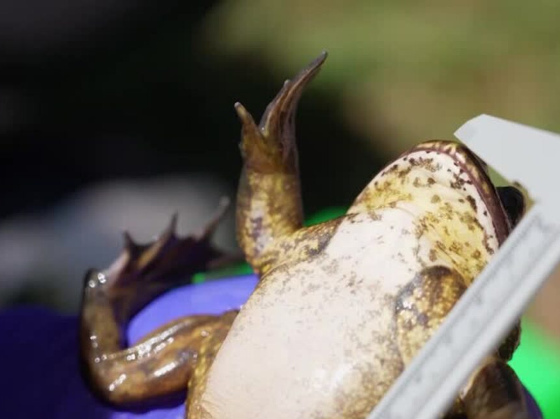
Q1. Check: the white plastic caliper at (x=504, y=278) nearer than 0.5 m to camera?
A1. yes

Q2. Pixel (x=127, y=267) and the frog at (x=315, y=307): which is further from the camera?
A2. pixel (x=127, y=267)

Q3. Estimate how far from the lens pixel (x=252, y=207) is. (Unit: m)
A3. 0.471 m

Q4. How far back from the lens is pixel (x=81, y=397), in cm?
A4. 50.4 cm

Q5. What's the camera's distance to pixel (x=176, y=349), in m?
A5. 0.478 m

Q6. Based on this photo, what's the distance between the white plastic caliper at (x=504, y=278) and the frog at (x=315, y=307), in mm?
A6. 72 mm

